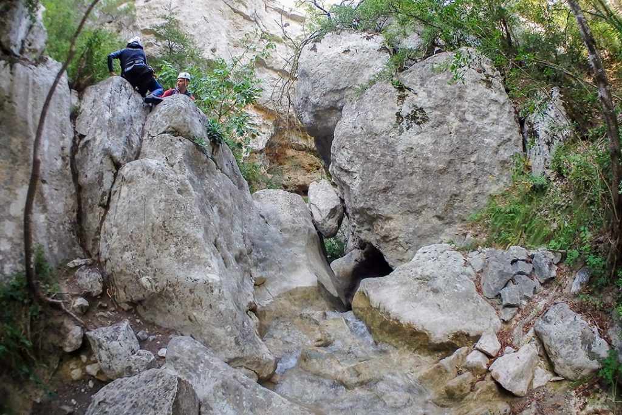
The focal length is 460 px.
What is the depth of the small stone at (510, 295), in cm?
600.8
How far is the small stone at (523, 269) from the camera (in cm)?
622.7
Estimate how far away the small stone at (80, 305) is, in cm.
476.6
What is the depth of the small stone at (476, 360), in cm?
537.1
